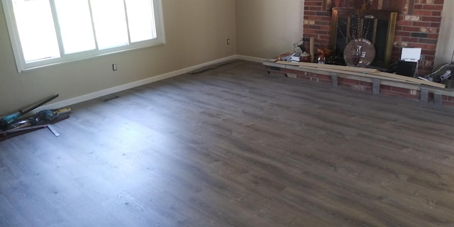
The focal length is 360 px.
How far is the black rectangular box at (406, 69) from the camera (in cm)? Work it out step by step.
Opposite edges: (396, 66), (416, 70)
Physical size ≈ 24.7 cm
Size in the image = √((416 - 396)² + (70 - 66)²) = 20 px
Distance = focal length · physical size / size in the image = 360 · 24.7 / 20 = 444.6 cm
